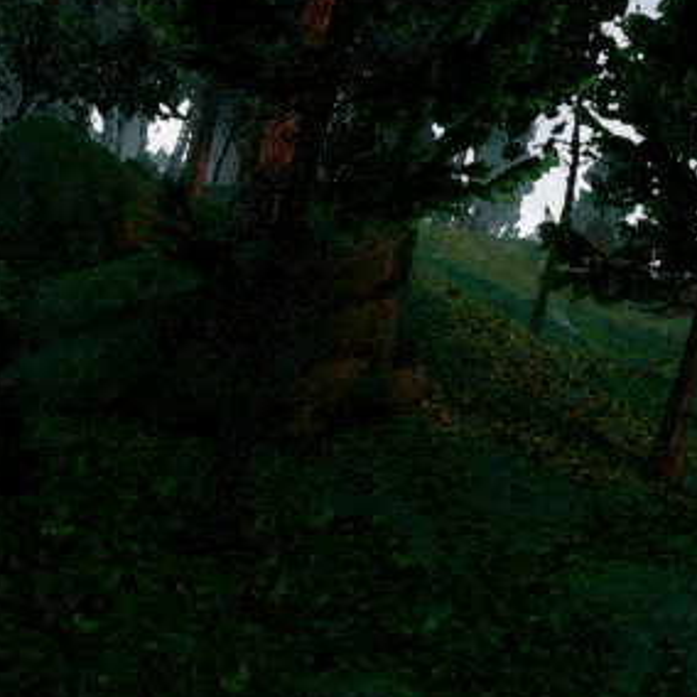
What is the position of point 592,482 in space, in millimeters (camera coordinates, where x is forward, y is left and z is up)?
(19188, -5762, -3209)

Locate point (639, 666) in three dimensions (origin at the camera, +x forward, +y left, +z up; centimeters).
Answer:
(1309, -469, -518)

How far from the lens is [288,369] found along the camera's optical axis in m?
18.1

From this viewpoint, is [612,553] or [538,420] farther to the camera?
[538,420]

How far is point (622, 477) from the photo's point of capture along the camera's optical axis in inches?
787

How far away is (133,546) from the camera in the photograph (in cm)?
1198

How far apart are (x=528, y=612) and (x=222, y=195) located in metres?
45.3

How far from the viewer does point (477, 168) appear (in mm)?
12771

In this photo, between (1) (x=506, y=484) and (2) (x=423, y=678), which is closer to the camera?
(2) (x=423, y=678)

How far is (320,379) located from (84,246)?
36.0 feet

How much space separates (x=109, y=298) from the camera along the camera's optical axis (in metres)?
18.6

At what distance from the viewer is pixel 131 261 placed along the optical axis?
19.9 metres

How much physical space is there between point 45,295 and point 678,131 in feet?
54.2

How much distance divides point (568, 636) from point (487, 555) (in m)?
2.23

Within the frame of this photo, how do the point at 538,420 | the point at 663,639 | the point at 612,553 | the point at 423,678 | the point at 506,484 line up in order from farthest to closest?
the point at 538,420, the point at 506,484, the point at 612,553, the point at 663,639, the point at 423,678

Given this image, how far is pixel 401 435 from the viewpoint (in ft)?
66.8

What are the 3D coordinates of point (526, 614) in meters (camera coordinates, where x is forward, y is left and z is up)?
(13.57, -2.98, -4.54)

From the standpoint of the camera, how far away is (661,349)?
2443 inches

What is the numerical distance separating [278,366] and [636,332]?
172 ft

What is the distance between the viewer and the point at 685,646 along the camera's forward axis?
44.0 ft

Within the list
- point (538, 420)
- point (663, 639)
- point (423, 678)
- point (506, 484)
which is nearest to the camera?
point (423, 678)

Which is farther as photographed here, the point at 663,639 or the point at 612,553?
the point at 612,553

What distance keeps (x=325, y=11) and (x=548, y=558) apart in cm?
1439
